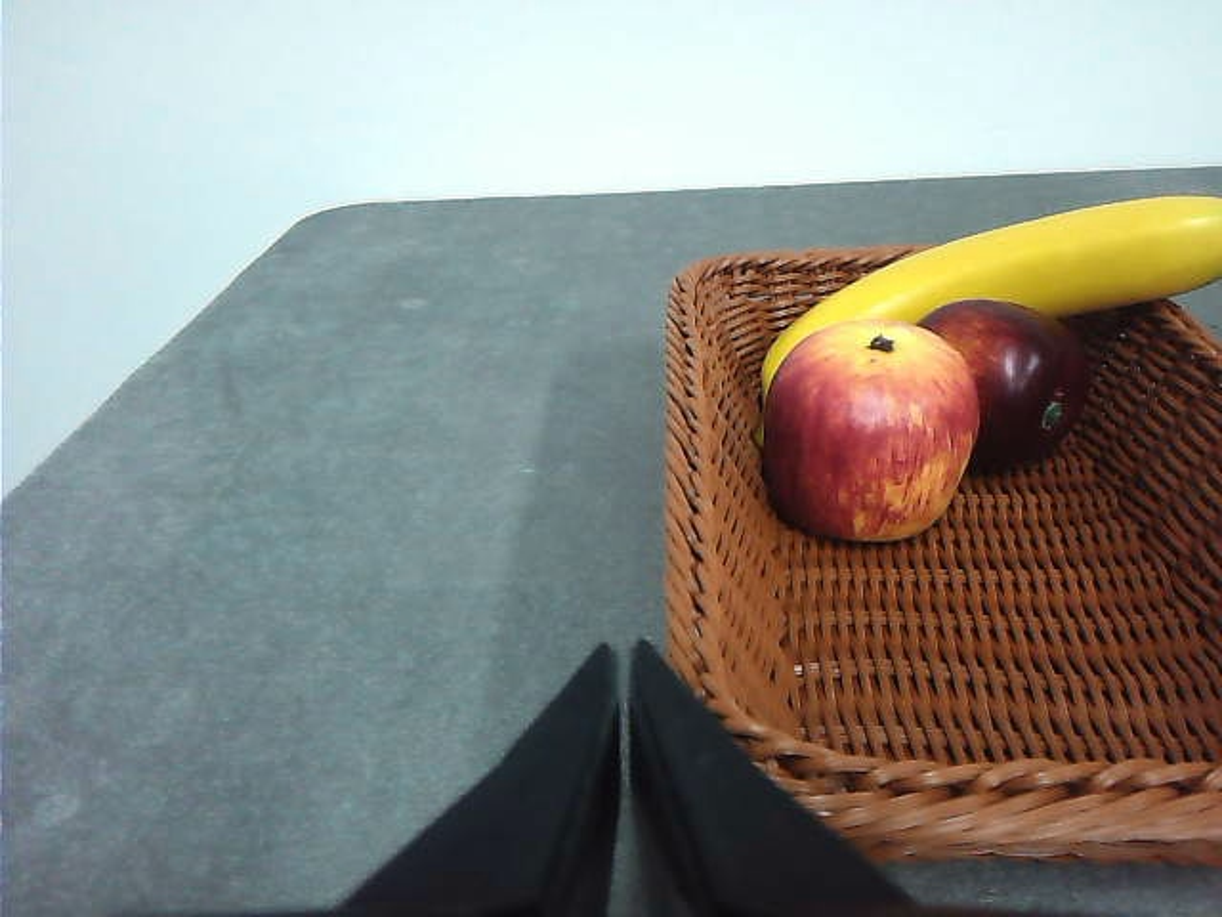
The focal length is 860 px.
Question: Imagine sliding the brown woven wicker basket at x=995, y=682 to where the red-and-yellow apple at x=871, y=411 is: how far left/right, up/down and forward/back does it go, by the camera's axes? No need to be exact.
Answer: 1 in left, 3 in up and 1 in forward

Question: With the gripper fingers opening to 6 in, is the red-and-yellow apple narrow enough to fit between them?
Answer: yes

